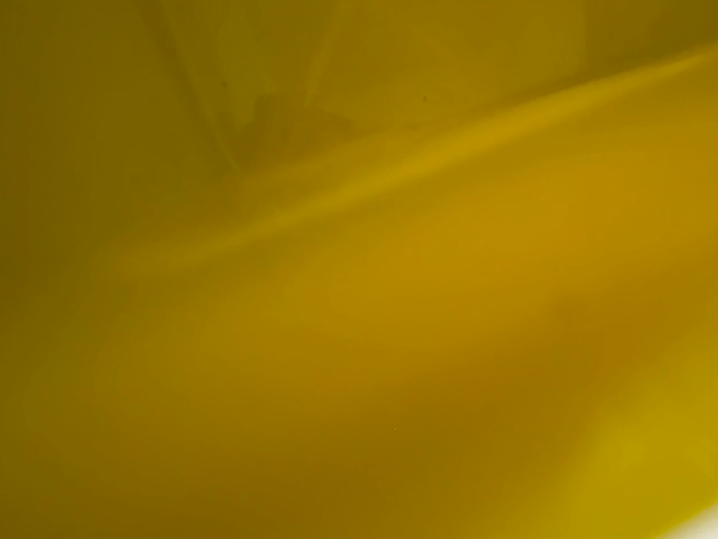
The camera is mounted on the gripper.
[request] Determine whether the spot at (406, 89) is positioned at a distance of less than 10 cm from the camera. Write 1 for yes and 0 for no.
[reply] 1
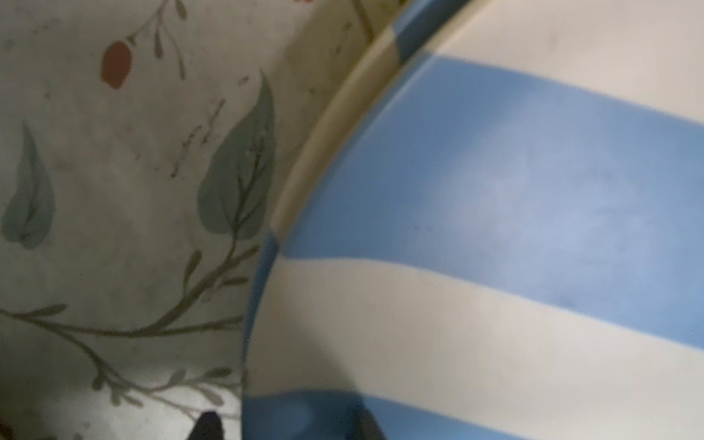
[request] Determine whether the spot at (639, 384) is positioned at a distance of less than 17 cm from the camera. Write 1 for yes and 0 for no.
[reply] 1
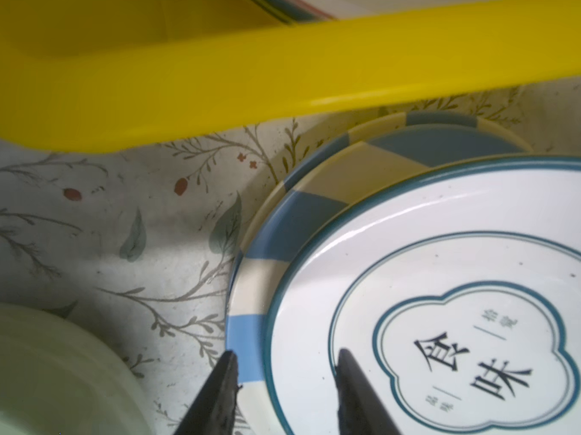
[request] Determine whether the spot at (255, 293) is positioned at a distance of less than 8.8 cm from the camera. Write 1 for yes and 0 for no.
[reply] 0
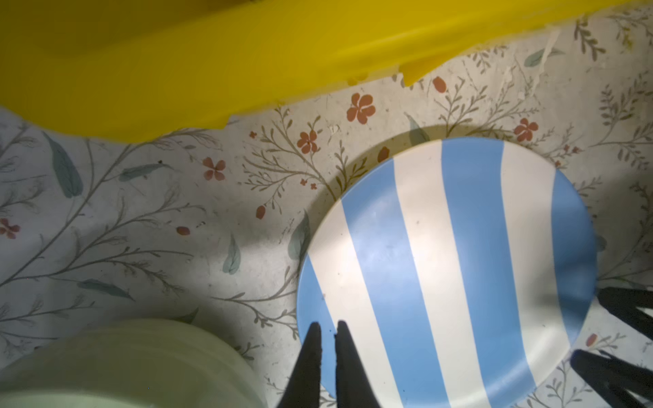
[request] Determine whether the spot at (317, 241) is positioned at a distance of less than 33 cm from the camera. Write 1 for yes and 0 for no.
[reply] 1
